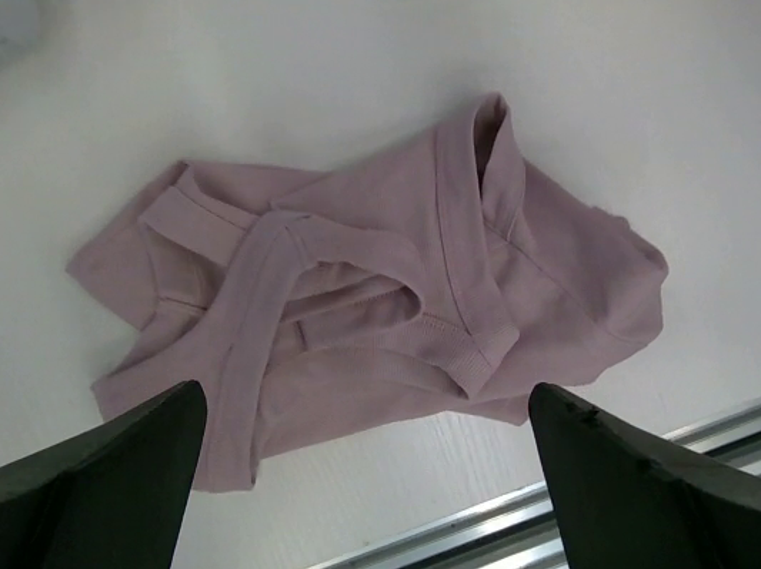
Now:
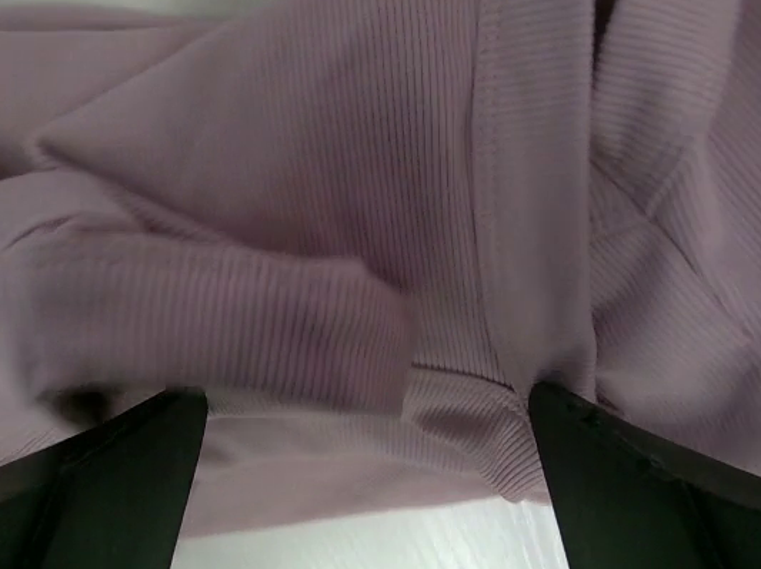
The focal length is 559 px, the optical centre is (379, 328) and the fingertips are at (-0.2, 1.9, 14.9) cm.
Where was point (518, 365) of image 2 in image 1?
[468, 310]
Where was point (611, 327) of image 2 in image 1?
[502, 286]
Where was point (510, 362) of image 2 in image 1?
[464, 309]
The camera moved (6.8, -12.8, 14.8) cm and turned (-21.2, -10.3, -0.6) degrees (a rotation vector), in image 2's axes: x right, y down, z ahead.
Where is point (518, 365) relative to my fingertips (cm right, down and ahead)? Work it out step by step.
Match in image 1: (468, 310)
Lens distortion: small
With the camera's turn undone = (468, 310) rotated by (21.2, 10.3, 0.6) degrees = (591, 85)
Parallax in y = 85 - 365 = -280 px
Pixels from centre = 85 - 328 = -243 px
Depth = (focal length × move down - pixels from centre × move ahead) / parallax = (559 × (-12.8) - (-243) × 14.8) / (-280) = (-7155.2 - (-3596.4)) / (-280) = -3558.8 / (-280) = 12.7 cm
Right of the camera = (x - centre x) × depth / focal length = (518 - 379) × 12.7 / 559 = 3.2 cm
Down from the camera = (y - centre y) × depth / focal length = (365 - 328) × 12.7 / 559 = 0.8 cm
From the fingertips = (right, down, depth) - fingertips = (3.2, 0.8, 12.7) - (-0.2, 1.9, 14.9) = (3.4, -1.1, -2.2) cm
Between the fingers? no
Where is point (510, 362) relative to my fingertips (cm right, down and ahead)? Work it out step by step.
Match in image 1: (464, 309)
Lens distortion: small
With the camera's turn undone = (464, 309) rotated by (21.2, 10.3, 0.6) degrees = (586, 84)
Parallax in y = 84 - 362 = -278 px
Pixels from centre = 84 - 328 = -244 px
Depth = (focal length × move down - pixels from centre × move ahead) / parallax = (559 × (-12.8) - (-244) × 14.8) / (-278) = (-7155.2 - (-3611.2)) / (-278) = -3544 / (-278) = 12.7 cm
Right of the camera = (x - centre x) × depth / focal length = (510 - 379) × 12.7 / 559 = 3.0 cm
Down from the camera = (y - centre y) × depth / focal length = (362 - 328) × 12.7 / 559 = 0.8 cm
From the fingertips = (right, down, depth) - fingertips = (3.0, 0.8, 12.7) - (-0.2, 1.9, 14.9) = (3.2, -1.1, -2.2) cm
Between the fingers? no
